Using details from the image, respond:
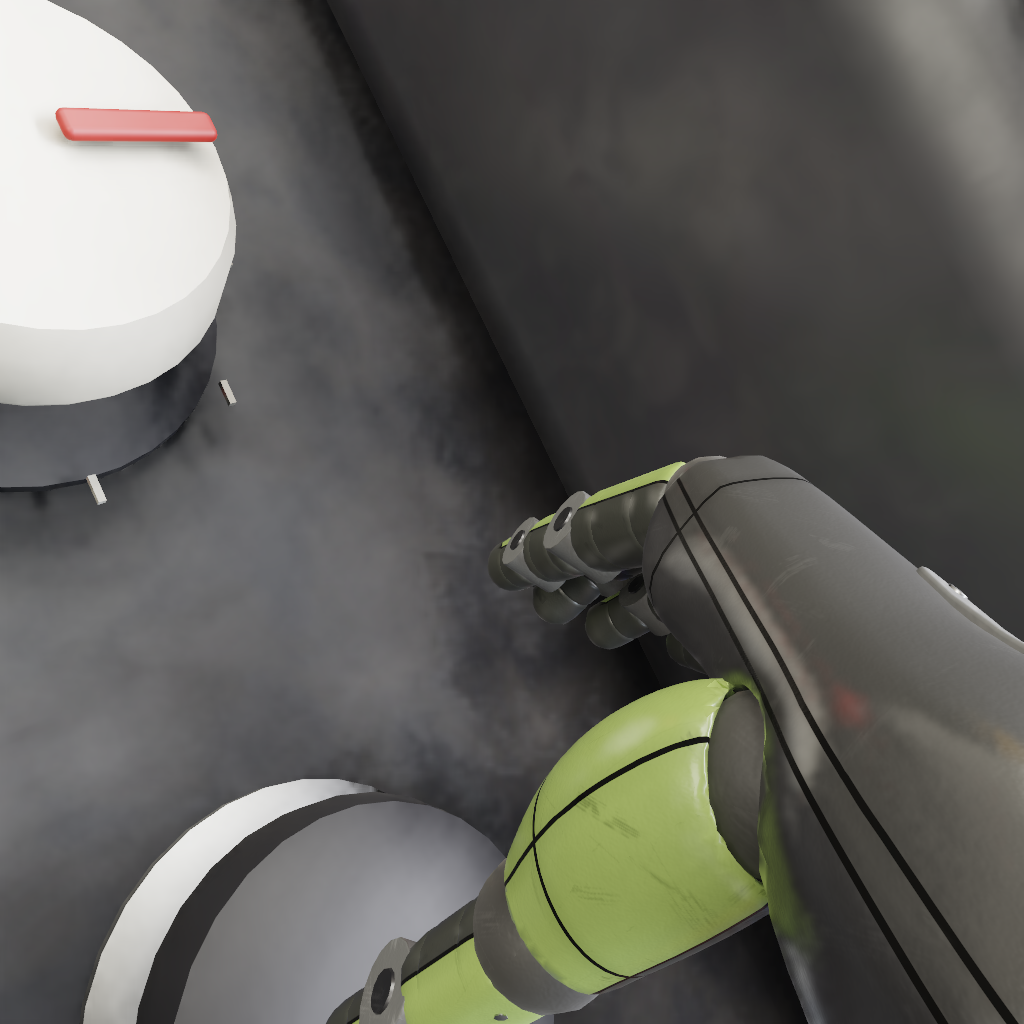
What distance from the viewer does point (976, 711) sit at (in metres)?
0.075

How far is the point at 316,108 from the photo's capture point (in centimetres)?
34.4

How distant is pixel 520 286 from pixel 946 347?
0.150 metres

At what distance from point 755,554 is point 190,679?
0.187 meters

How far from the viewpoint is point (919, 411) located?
214mm

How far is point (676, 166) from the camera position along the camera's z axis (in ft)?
0.798

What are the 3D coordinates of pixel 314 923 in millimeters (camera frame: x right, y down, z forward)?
(-44, 91, 179)

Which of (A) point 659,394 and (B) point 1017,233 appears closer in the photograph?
(B) point 1017,233

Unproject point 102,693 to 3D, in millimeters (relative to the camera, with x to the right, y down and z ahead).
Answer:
(-113, 50, 225)

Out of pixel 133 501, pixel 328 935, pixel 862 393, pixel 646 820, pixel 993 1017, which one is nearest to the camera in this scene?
pixel 993 1017

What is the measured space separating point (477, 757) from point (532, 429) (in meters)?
0.141

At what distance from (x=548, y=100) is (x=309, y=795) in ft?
0.764

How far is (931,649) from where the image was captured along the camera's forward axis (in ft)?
0.278

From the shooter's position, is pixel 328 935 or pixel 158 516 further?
pixel 158 516

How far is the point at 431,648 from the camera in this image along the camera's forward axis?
28.8cm

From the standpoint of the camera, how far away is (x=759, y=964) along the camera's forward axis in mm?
326

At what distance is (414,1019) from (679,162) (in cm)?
22.6

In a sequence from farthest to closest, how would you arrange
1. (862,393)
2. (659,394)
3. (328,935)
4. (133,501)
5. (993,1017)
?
(659,394) > (133,501) > (862,393) > (328,935) > (993,1017)

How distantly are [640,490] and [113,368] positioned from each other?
0.133 m

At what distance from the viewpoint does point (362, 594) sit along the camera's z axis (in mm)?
280

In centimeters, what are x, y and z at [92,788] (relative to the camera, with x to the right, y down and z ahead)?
(-11.2, 7.4, 21.6)

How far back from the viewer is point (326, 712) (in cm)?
25.9

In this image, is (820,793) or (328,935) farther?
(328,935)
